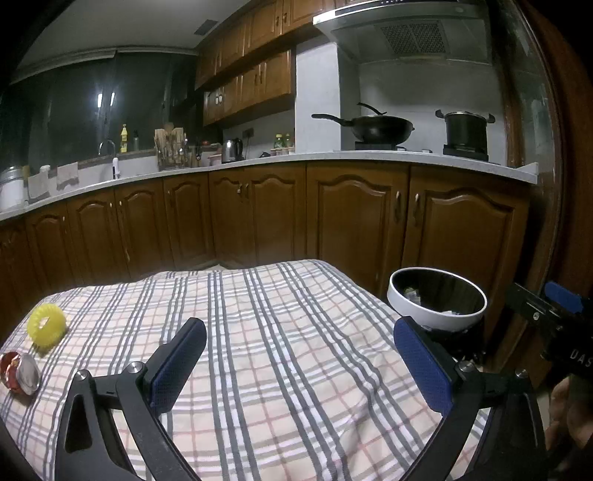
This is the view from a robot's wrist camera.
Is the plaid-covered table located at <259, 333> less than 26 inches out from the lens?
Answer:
Yep.
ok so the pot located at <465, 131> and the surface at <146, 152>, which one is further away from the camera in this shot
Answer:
The surface at <146, 152>.
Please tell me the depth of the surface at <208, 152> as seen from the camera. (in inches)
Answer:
73 inches.
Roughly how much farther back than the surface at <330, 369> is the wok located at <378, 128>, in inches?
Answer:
25 inches.
